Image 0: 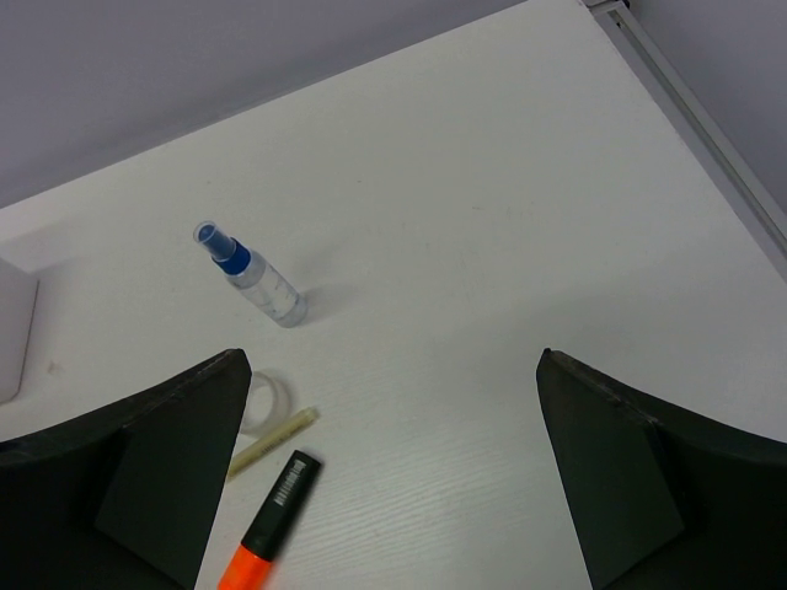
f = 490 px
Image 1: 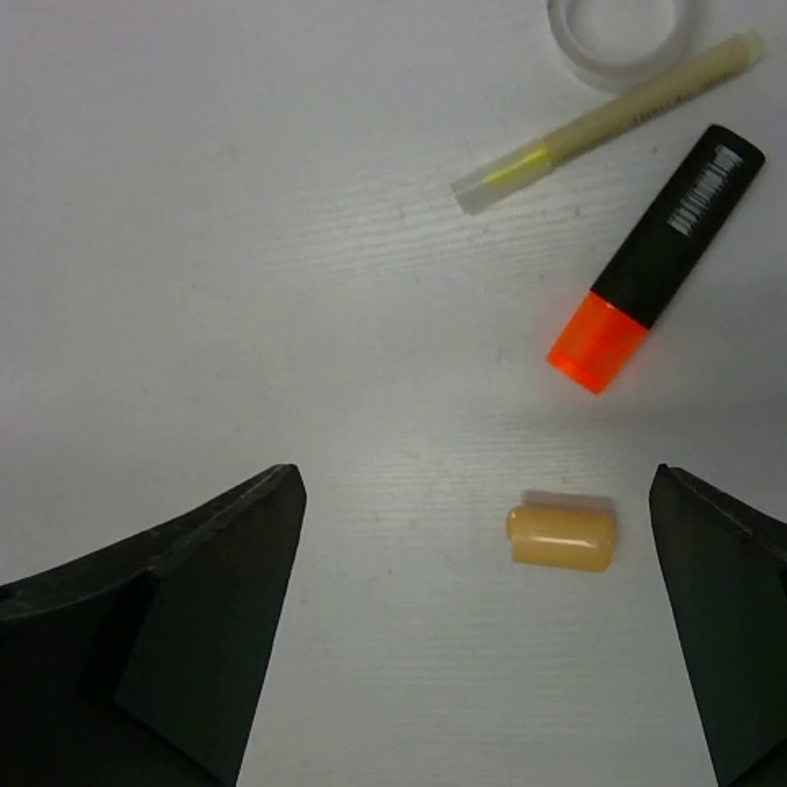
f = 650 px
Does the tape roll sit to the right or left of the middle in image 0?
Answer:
left
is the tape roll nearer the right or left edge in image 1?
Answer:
right
